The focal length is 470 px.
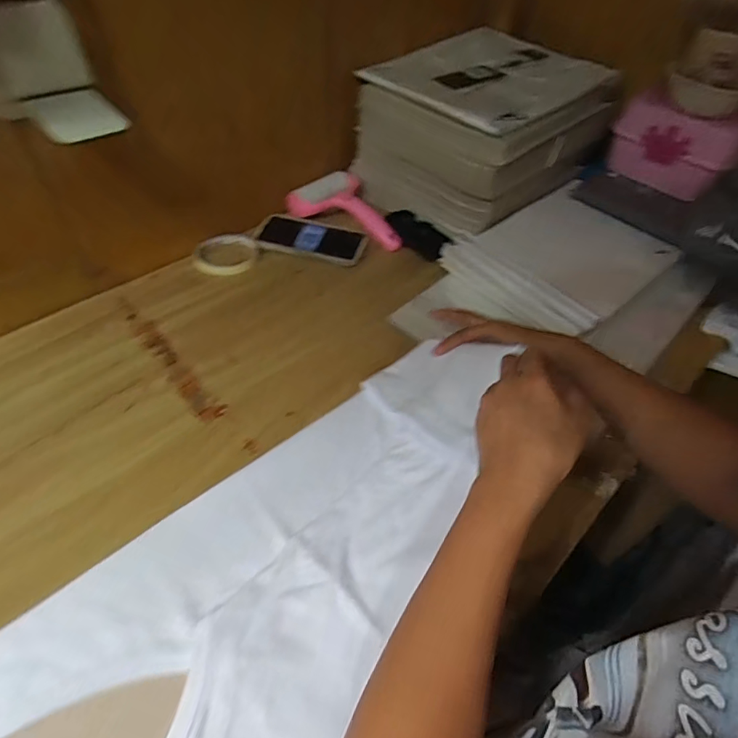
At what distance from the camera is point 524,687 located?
78.6 centimetres

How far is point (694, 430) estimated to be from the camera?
1.318ft

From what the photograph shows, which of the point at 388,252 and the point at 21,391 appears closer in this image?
the point at 21,391

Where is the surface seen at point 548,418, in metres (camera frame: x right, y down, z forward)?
(0.118, 0.032, 0.309)

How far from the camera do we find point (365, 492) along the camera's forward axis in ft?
1.470

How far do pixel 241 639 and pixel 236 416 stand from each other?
0.722ft

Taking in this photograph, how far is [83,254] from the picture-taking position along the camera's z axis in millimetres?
575

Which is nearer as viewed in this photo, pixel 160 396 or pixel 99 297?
pixel 160 396

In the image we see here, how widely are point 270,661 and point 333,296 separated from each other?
43.5 centimetres

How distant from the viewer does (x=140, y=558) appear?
0.399 metres

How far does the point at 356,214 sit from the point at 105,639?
1.959ft

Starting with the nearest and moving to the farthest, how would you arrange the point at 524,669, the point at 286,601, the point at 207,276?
the point at 286,601, the point at 207,276, the point at 524,669

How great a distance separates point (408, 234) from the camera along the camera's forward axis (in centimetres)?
72.3

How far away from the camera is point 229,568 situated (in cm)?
40.0

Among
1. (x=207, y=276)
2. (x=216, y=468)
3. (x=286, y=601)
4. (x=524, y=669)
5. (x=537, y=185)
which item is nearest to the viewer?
(x=286, y=601)

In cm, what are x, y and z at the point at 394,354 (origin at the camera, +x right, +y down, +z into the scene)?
(3.2, -1.8, 58.8)

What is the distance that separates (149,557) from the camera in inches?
15.78

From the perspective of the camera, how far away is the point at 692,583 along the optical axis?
0.765m

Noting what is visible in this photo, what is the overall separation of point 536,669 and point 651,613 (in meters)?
0.212

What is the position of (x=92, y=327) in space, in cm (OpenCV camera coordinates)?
(-33.3, -5.0, 56.6)

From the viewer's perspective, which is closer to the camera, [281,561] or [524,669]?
[281,561]

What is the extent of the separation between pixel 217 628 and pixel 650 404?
1.360 ft

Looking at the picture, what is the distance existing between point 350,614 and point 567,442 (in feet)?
0.723
